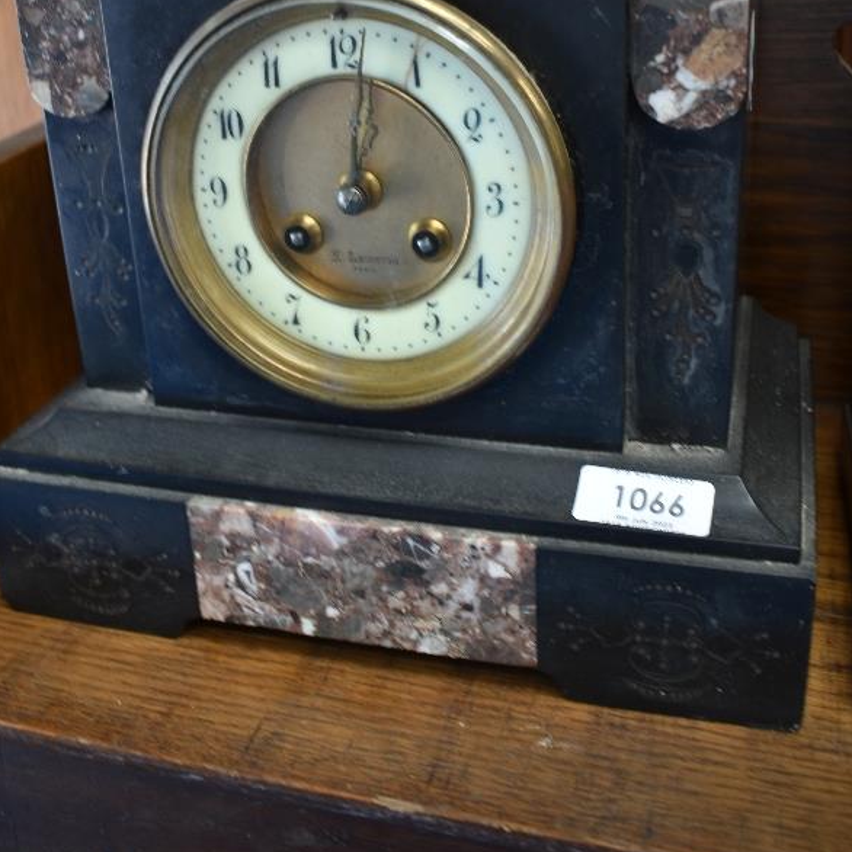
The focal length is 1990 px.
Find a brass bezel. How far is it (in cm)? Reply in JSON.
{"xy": [237, 310], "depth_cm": 69.2}
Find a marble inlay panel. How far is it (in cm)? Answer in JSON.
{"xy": [365, 580], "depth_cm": 67.3}
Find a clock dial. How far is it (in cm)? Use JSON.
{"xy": [359, 192], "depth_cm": 65.7}
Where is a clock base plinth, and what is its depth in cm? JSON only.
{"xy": [429, 541], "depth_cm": 65.8}
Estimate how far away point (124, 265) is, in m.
0.72
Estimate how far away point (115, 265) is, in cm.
71.8
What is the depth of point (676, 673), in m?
0.65
